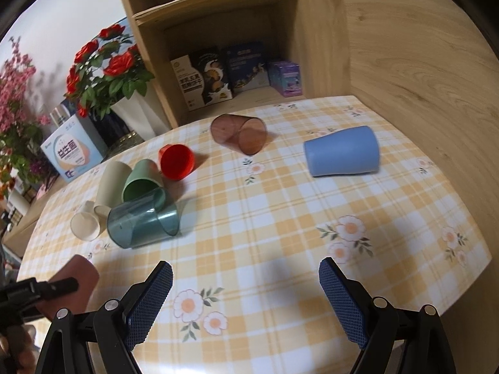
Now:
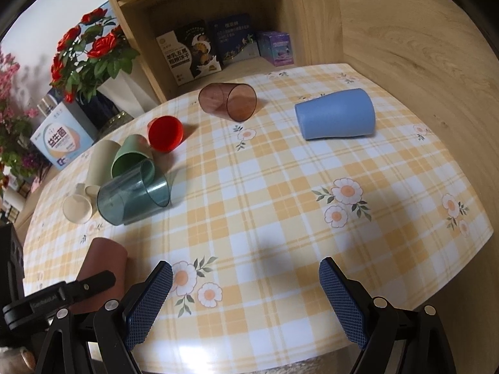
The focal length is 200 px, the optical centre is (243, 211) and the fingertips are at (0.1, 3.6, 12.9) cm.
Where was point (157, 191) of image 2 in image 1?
[167, 219]
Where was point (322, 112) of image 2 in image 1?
[330, 149]
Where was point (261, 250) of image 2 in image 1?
[267, 284]
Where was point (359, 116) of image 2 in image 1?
[364, 153]
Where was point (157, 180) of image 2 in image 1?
[167, 208]
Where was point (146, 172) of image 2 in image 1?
[157, 199]
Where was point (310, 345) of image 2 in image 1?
[310, 372]
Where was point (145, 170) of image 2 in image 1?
[157, 198]
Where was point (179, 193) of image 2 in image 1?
[188, 223]
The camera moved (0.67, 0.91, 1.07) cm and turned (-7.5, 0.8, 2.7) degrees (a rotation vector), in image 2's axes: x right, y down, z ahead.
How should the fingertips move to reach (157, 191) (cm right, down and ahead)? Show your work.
Same point in image 1: (167, 219)
Lens distortion: small
With the camera's turn undone = (167, 219) rotated by (7.5, -0.8, -2.7) degrees = (163, 196)
Parallax in x = 163 - 157 = 6 px, too small to triangulate
Estimated depth ≈ 26.4 cm
Right of the camera ≈ -12.2 cm
Down from the camera ≈ -2.8 cm
From the fingertips = (right, down, depth) - fingertips = (-12.2, -2.8, 26.4) - (0.1, 3.6, 12.9) = (-12.3, -6.4, 13.5) cm
If I closed now, would that point be between the fingertips? no
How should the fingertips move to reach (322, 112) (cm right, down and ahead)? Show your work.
Same point in image 1: (330, 149)
Lens distortion: too large to triangulate
Estimated depth ≈ 22.0 cm
Right of the camera ≈ 10.1 cm
Down from the camera ≈ -12.7 cm
From the fingertips = (right, down, depth) - fingertips = (10.1, -12.7, 22.0) - (0.1, 3.6, 12.9) = (10.0, -16.3, 9.1) cm
If I closed now, would that point be between the fingertips? no
